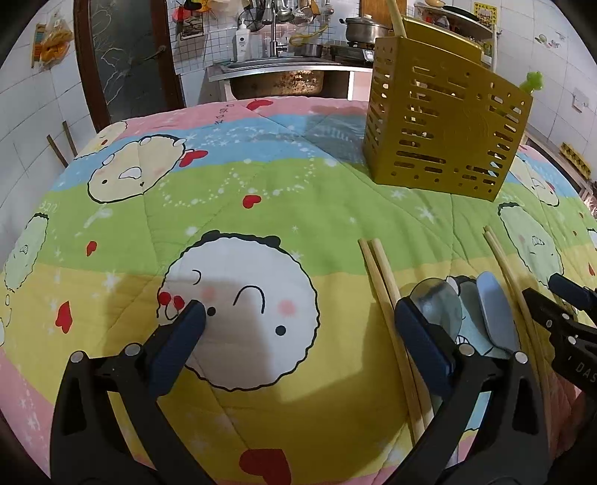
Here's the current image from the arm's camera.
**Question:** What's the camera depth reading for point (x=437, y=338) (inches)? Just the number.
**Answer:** 2.8

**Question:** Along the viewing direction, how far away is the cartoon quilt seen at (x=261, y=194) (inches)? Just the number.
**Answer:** 6.9

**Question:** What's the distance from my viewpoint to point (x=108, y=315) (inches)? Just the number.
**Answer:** 4.0

